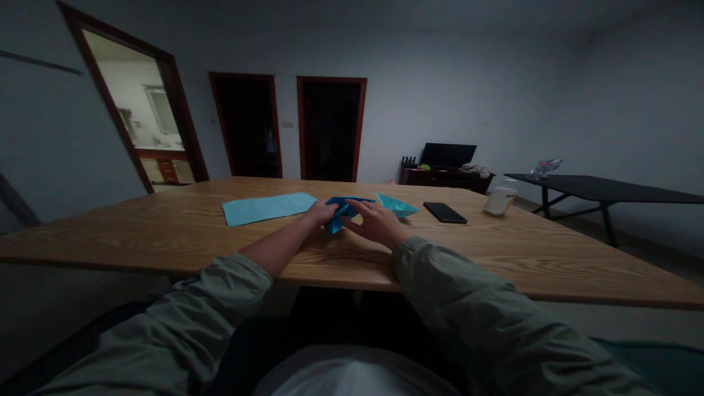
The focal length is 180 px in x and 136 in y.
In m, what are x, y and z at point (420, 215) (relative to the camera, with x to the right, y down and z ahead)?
(0.211, 0.073, 0.567)

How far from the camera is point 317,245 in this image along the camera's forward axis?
15.05 inches

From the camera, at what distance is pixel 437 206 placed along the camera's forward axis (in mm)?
653

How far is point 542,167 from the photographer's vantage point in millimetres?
1523

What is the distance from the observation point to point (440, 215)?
578mm

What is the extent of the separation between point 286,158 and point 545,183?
9.500 ft

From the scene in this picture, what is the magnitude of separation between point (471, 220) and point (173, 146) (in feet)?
12.129

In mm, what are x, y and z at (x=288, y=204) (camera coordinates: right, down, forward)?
(-215, 30, 598)

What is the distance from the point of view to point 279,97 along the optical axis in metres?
2.176

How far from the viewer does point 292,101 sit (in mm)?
2207

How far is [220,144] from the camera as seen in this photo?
7.913 ft

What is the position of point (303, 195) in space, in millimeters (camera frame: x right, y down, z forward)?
(-187, -10, 691)

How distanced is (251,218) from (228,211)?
96 mm

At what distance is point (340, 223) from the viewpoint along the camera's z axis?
15.27 inches

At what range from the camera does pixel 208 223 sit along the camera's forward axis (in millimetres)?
450

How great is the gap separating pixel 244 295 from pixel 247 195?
1.800 feet

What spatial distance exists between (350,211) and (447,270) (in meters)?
0.243
